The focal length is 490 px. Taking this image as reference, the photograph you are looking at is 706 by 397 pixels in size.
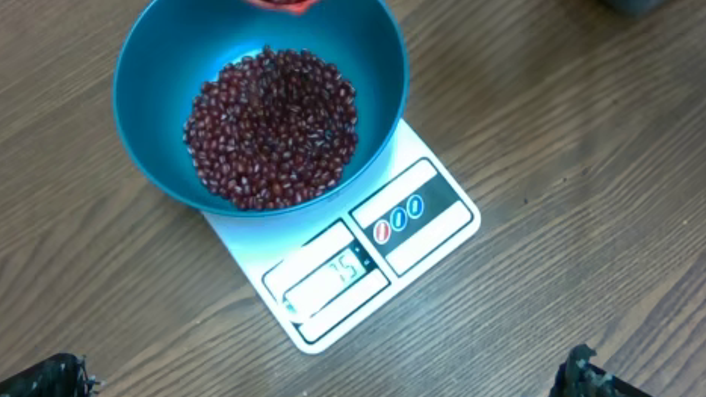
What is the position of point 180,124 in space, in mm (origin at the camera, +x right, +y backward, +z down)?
(-117, -328, -50)

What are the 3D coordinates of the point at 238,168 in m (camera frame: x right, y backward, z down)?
(-0.075, -0.315, -0.019)

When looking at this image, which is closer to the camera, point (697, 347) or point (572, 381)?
point (572, 381)

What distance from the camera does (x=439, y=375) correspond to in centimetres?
32.3

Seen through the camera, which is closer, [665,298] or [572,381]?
[572,381]

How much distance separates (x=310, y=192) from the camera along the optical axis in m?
0.311

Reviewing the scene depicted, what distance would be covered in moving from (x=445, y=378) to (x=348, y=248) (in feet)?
0.348

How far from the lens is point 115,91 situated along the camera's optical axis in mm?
271

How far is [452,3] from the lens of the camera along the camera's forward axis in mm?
410

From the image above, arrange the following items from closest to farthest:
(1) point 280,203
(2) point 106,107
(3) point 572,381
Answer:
(3) point 572,381
(1) point 280,203
(2) point 106,107

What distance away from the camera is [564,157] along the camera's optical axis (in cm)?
36.8

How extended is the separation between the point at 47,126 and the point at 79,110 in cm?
2.8

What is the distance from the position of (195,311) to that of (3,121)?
0.230m

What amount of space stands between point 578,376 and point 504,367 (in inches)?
9.95

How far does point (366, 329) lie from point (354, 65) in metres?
0.181

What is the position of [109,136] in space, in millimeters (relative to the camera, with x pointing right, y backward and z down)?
(-193, -379, -49)

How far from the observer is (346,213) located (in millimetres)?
334

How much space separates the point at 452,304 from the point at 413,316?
0.028 meters

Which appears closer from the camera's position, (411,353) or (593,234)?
(411,353)

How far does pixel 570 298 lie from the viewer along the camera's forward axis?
1.108ft

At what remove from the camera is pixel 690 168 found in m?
0.365

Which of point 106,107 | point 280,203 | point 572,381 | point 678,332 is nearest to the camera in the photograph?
point 572,381

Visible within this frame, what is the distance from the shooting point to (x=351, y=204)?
336mm
